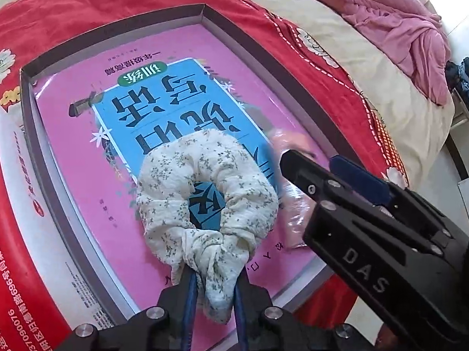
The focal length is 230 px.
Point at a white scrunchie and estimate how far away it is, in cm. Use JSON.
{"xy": [204, 155], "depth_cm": 12.0}
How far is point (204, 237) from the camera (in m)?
0.110
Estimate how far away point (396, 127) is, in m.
0.258
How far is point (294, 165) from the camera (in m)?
0.136
